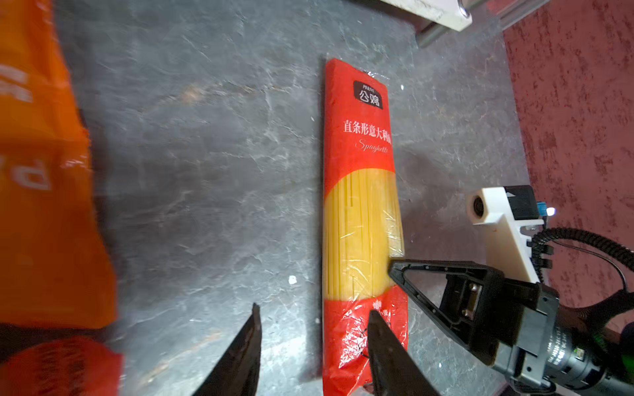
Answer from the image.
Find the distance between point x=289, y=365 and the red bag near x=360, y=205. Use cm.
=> 13.9
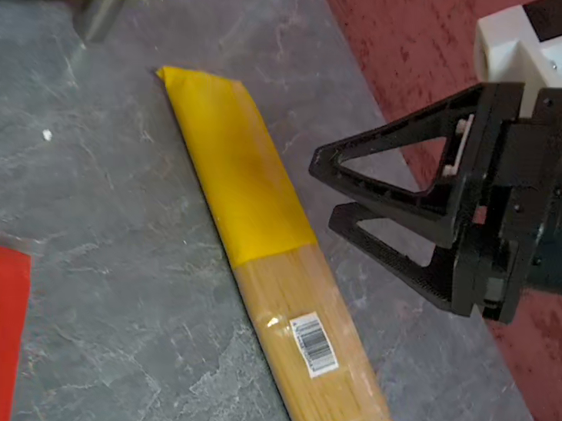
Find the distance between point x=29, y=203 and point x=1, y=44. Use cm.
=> 11.0
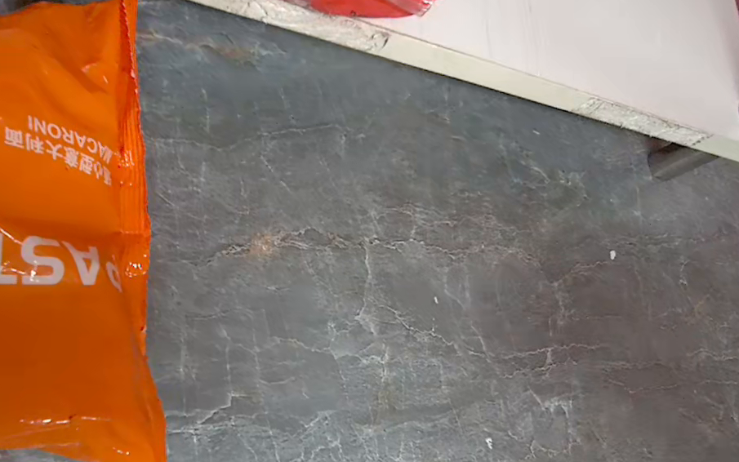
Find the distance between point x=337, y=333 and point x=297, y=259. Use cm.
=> 4.1
